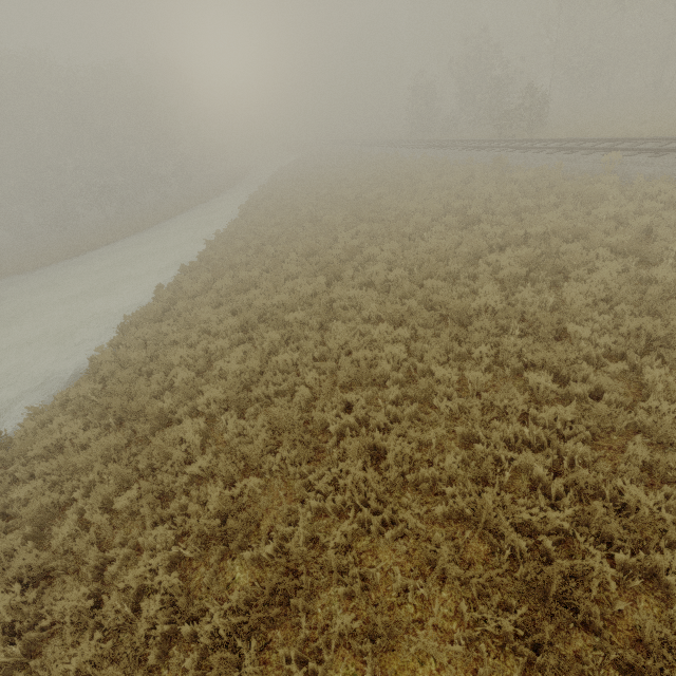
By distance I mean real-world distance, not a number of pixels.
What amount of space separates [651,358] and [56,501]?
11.2 m

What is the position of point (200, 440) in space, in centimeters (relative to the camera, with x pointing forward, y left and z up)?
(698, 285, -213)

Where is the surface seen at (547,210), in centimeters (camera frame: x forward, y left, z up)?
(1238, -768, 466)

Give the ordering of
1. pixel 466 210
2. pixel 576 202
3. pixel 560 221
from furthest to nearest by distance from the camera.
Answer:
1. pixel 466 210
2. pixel 576 202
3. pixel 560 221

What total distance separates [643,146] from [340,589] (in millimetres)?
20371

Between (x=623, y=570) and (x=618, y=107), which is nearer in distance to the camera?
(x=623, y=570)

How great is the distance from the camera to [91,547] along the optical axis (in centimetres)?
530

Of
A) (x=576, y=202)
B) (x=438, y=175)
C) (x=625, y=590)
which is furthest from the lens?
(x=438, y=175)

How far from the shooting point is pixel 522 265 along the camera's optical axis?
30.7ft

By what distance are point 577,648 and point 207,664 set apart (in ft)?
13.0

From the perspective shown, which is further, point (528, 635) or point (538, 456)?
point (538, 456)

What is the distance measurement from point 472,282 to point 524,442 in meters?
5.24

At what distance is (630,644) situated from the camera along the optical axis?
3439mm

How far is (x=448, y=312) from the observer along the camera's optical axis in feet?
27.5

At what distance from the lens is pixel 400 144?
3241 centimetres

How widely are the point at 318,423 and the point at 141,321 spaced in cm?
989

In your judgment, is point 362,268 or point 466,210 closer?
point 362,268

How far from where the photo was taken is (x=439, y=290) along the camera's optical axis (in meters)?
9.56

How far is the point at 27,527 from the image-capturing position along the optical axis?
19.5 feet
